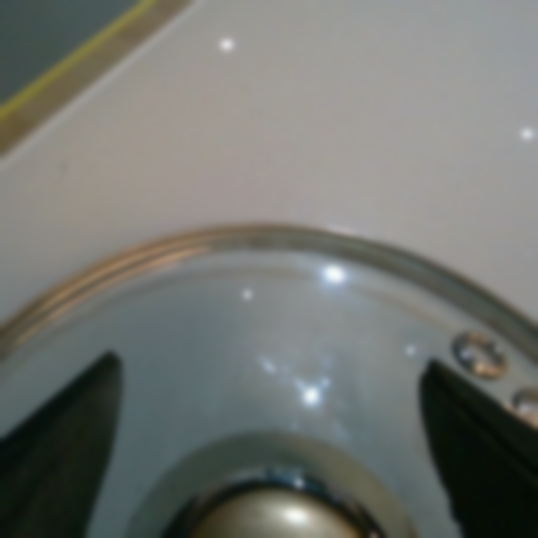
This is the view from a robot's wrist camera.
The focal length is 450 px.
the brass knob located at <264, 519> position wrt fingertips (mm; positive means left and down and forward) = 3, 0, -35
